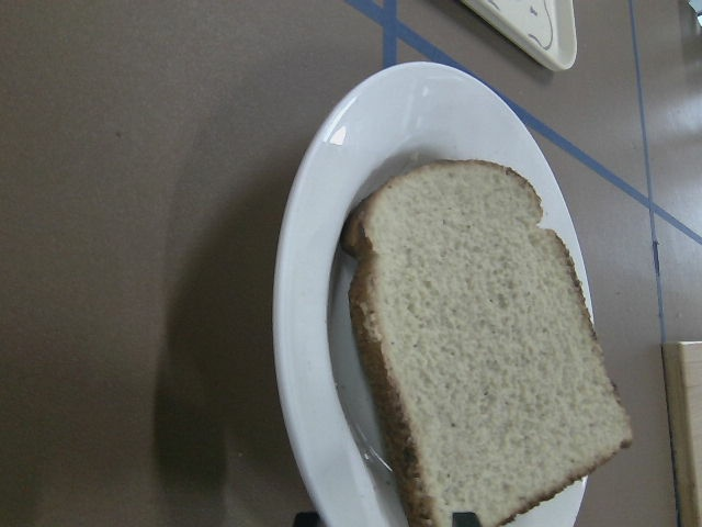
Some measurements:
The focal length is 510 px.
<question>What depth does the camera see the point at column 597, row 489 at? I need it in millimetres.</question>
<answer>356 millimetres</answer>
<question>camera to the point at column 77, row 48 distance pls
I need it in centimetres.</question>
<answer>15.2 centimetres</answer>
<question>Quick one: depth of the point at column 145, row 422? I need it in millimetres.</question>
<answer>152 millimetres</answer>
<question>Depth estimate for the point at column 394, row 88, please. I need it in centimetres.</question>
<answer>19.2 centimetres</answer>
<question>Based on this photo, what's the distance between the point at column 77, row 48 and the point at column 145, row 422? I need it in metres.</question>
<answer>0.113 metres</answer>
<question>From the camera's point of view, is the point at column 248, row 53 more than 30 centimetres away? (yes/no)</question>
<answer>No</answer>
